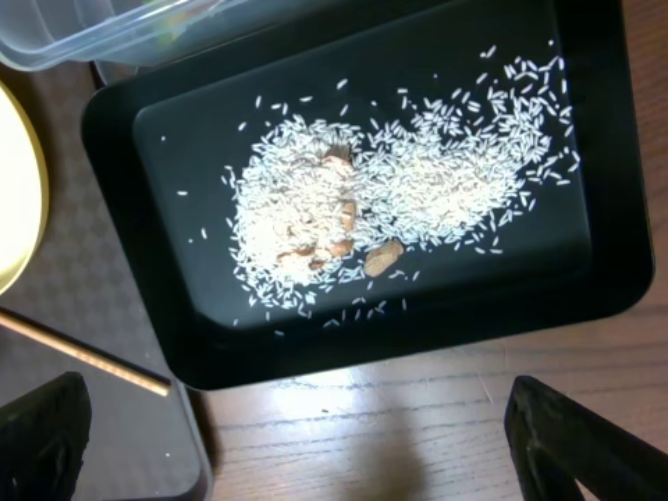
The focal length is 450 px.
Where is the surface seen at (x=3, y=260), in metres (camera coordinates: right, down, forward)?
(-0.234, 0.007, 0.298)

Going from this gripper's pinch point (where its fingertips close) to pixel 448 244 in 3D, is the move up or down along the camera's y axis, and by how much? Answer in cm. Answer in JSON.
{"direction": "up", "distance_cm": 3.8}

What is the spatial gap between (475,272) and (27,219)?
29.5 cm

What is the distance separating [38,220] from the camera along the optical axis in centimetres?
27.7

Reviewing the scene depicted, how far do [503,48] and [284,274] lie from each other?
178mm

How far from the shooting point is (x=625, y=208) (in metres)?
0.242

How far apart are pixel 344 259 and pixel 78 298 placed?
0.191m

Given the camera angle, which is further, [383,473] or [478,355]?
[383,473]

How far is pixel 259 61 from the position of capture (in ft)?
0.830

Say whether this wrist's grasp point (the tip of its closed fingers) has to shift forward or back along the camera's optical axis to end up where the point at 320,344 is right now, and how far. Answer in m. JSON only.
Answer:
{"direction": "forward", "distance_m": 0.198}

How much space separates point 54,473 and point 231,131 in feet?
0.728

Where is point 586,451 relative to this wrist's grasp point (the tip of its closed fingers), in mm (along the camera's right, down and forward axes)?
(47, -4, -24)

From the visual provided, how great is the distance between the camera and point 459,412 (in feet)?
1.017

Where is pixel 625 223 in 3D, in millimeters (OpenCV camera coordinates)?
(149, -14, 246)

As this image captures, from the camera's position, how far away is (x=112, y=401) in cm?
32.5

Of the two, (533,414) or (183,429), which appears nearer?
(533,414)

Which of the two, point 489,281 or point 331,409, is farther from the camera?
point 331,409

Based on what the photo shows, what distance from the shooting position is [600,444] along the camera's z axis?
70 mm

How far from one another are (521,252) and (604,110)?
8.5 centimetres

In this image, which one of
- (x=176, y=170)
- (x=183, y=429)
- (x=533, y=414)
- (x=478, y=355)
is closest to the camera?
(x=533, y=414)

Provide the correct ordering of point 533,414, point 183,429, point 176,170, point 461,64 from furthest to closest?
point 183,429
point 176,170
point 461,64
point 533,414

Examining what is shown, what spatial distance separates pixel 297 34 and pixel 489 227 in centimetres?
15.4

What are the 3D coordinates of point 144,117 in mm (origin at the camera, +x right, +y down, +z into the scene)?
(-118, -82, 269)

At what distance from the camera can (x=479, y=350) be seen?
297 mm

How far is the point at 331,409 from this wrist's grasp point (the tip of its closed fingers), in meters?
0.235

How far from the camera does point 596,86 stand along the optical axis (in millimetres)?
236

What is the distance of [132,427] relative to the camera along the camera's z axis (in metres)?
0.330
